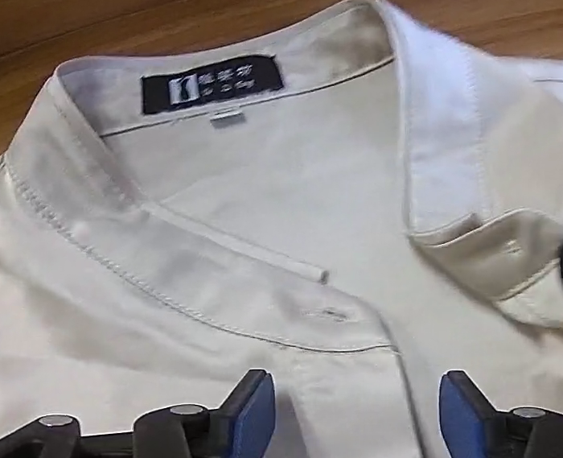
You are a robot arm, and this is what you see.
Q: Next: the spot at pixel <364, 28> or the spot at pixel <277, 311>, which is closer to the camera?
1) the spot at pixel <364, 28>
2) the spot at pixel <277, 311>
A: 2
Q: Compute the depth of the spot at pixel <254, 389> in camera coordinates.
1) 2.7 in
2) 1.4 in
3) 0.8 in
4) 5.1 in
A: 4
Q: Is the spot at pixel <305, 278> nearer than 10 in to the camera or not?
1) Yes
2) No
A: 1
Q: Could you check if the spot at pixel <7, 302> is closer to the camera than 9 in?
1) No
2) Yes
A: 2
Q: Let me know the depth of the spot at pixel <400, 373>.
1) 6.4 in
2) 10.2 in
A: 1
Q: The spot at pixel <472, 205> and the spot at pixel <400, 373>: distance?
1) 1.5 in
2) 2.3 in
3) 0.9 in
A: 2
